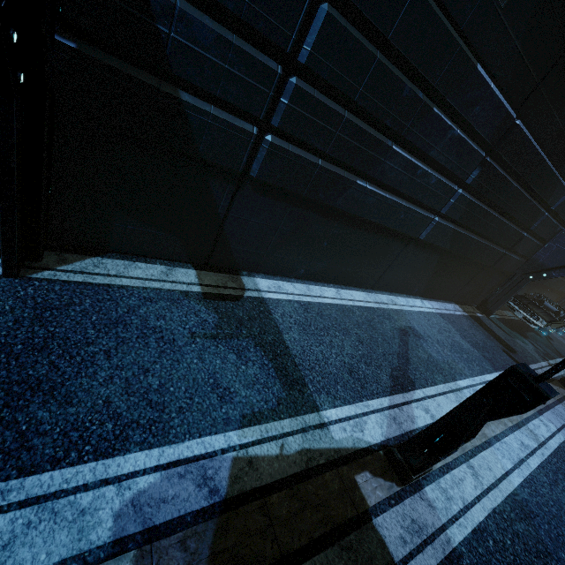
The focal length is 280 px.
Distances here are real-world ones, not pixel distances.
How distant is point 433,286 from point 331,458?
9.61m

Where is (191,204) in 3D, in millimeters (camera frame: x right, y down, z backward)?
(-1727, -1477, -5340)

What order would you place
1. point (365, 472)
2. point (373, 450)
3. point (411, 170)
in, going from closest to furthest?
point (365, 472) < point (373, 450) < point (411, 170)

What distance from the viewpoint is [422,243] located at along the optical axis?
9273mm

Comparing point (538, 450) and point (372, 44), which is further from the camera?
point (538, 450)

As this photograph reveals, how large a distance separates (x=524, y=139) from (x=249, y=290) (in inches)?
326

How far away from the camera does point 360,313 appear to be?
8242mm

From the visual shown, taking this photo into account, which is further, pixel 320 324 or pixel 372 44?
pixel 320 324

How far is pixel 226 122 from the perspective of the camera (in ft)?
14.6

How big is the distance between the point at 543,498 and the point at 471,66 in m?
8.71

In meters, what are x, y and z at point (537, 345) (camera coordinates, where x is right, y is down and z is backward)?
(13.27, 3.29, -14.72)

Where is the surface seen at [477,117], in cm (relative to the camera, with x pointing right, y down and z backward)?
(439, -372, -638)

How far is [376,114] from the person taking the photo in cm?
536

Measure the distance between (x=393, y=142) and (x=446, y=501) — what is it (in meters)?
6.70

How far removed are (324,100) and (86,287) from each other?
503 centimetres

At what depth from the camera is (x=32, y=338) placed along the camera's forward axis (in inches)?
140

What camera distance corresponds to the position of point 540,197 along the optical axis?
32.5ft

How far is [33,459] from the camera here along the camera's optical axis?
2727 millimetres

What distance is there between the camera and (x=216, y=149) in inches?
184

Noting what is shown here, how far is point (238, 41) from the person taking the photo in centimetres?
389

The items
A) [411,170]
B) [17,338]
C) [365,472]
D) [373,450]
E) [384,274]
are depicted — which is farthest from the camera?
[384,274]

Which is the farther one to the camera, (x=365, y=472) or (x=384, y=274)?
(x=384, y=274)

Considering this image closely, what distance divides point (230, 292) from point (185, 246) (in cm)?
134
